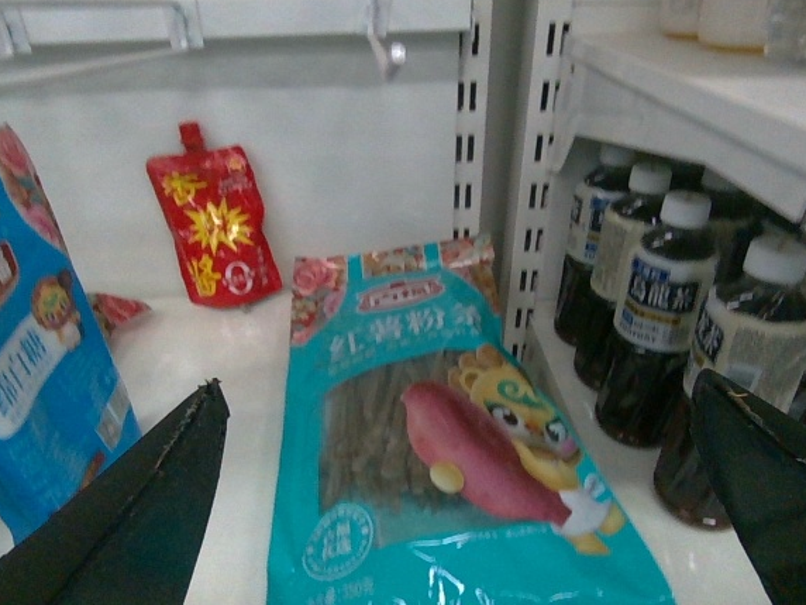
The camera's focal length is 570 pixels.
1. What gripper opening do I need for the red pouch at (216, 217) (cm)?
9.1 cm
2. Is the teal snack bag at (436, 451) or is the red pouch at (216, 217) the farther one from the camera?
The red pouch
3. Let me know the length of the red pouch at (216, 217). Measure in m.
0.175 m
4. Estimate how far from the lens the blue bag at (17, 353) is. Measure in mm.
286 mm
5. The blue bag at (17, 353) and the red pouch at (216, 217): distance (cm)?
26.2 cm
